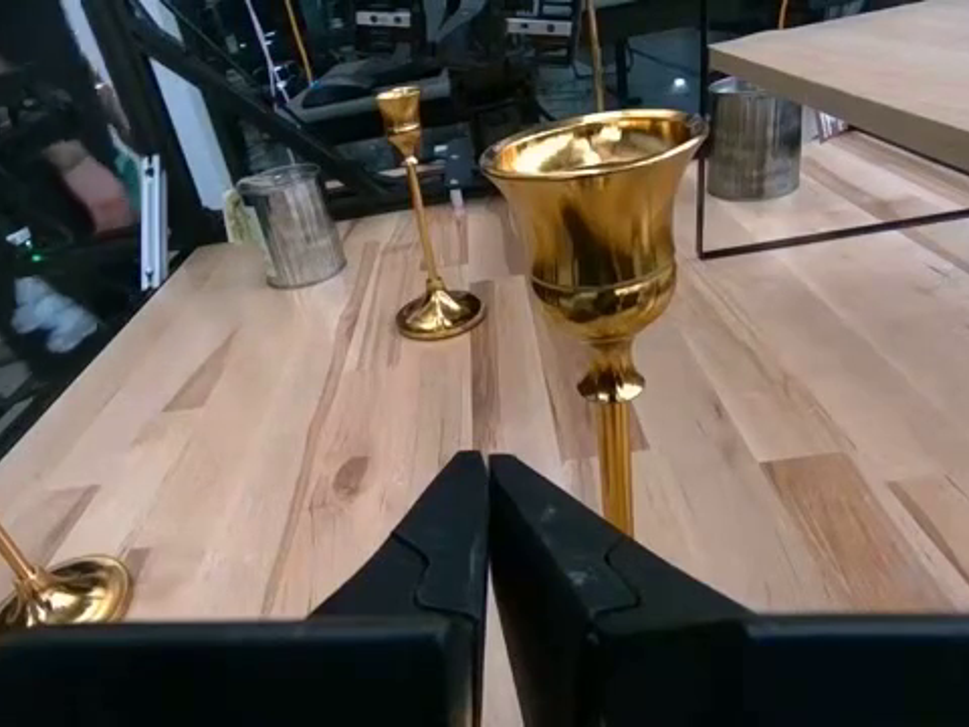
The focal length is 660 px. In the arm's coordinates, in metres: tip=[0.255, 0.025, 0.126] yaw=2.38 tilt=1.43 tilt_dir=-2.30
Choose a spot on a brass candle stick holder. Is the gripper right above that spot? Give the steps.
Brass candle stick holder: at (77, 592)
Going straight down, the gripper lands: below the picture
Offset right in the picture ~ -0.204 m
Offset up in the picture ~ 0.124 m
Picture right, in the arm's axes = (cos(yaw), sin(yaw)) = (cos(2.38), sin(2.38)) = (-0.724, 0.690)
Picture up, in the arm's axes = (-sin(yaw), cos(yaw)) = (-0.690, -0.724)
Move = offset right * picture right + offset up * picture up = -0.204 * (-0.724, 0.690) + 0.124 * (-0.690, -0.724) = (0.062, -0.231) m
New position = tip + move = (0.255, 0.025) + (0.062, -0.231) = (0.317, -0.206) m
Distance to move = sqrt(0.062**2 + (-0.231)**2) = 0.239 m
Lined up (within 0.02 m)? 0.239 >= 0.02, so no
